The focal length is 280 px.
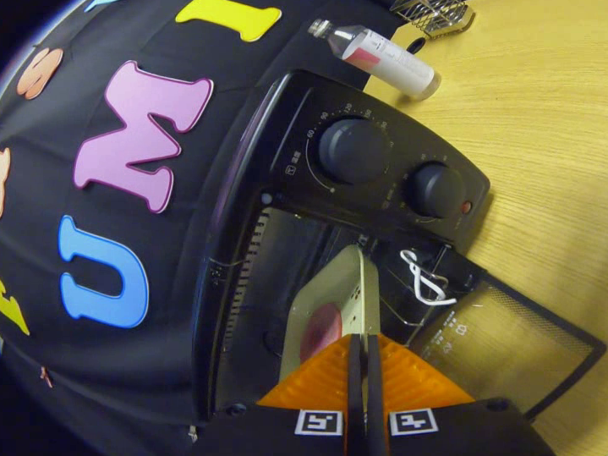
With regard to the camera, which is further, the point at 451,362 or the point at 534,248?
the point at 451,362

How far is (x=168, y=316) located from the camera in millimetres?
662

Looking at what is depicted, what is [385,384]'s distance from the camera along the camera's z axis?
86mm

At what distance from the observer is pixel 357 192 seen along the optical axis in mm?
141

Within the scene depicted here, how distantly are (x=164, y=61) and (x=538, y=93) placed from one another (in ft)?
2.507

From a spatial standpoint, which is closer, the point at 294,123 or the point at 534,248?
the point at 294,123

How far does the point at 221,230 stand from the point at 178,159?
563 millimetres

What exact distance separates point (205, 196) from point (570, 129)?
0.672 m

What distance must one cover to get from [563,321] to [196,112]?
74.4 centimetres

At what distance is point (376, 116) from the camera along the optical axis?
0.131m

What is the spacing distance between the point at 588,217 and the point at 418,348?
0.660 feet

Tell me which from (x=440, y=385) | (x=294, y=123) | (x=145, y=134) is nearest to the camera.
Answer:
(x=440, y=385)

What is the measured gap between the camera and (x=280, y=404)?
7.8 cm

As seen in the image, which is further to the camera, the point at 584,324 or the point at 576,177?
the point at 576,177

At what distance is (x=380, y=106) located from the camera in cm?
13.0

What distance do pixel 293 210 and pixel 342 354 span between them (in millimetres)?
83

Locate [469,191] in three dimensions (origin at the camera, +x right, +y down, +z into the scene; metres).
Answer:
(0.115, -0.030, 0.168)

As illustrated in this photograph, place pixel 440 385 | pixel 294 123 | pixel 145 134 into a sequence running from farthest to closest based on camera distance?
pixel 145 134 > pixel 294 123 > pixel 440 385

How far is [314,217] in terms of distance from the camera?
0.465 ft

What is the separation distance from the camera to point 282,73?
60.3 cm

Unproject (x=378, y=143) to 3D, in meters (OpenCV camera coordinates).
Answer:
(0.034, -0.047, 0.124)

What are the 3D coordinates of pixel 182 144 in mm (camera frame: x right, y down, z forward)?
(-299, -221, 588)

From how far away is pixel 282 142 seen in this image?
122 millimetres
